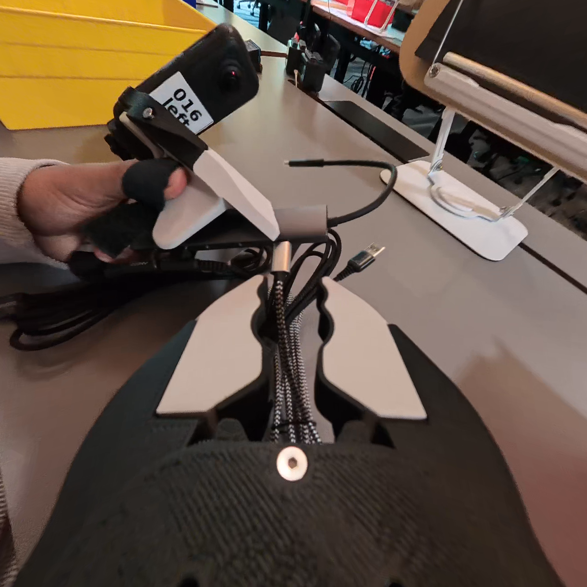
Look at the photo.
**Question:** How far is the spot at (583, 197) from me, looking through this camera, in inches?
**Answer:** 108.4 inches

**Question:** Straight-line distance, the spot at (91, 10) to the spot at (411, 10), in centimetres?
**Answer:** 205.6 centimetres

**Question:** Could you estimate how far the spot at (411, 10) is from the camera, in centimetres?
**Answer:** 153.7 centimetres

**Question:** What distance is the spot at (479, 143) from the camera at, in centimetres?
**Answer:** 205.8 centimetres

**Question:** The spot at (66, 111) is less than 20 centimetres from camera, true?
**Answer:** No

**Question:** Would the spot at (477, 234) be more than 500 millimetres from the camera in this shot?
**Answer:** No

